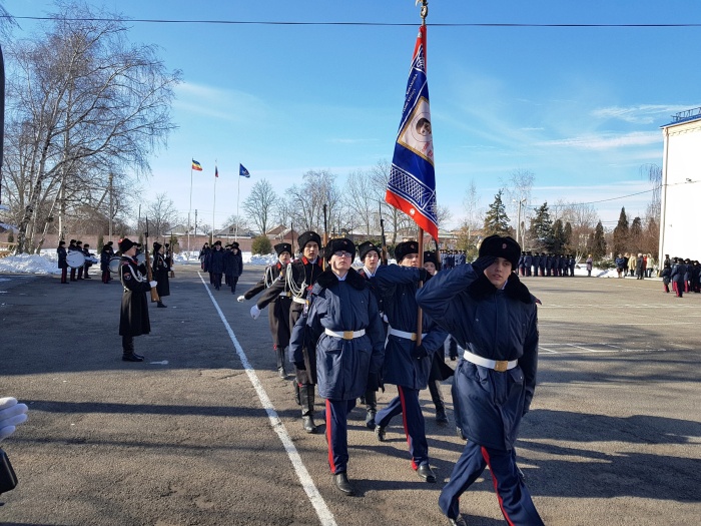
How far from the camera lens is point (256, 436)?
17.0 ft

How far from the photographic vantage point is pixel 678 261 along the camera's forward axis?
25812mm

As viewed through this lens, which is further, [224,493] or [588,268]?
[588,268]

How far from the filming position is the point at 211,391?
676 cm

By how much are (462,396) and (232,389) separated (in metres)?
4.23

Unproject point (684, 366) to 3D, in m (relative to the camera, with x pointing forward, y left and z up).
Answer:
(9.15, -5.79, -1.79)

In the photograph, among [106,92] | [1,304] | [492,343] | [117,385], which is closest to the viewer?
[492,343]

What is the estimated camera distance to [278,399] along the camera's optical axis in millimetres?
6496

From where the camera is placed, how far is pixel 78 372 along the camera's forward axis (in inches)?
299

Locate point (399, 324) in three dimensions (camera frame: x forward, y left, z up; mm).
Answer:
(4781, -440, -553)

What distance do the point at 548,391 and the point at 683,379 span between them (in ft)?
8.68

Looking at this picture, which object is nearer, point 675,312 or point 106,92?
point 675,312

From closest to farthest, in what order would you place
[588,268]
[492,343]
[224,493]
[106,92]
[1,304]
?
[492,343], [224,493], [1,304], [106,92], [588,268]

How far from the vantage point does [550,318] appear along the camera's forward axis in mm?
15289

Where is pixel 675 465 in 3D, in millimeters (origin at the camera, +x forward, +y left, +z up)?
(4766, -2934, -1826)

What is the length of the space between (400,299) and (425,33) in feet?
9.73

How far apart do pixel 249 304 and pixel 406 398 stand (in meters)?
13.3

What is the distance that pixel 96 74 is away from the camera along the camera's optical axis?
2809cm

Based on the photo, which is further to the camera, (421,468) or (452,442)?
(452,442)

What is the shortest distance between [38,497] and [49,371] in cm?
427

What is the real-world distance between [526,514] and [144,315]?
7.09 meters

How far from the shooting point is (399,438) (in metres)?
5.34

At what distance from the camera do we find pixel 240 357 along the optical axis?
8.91 meters
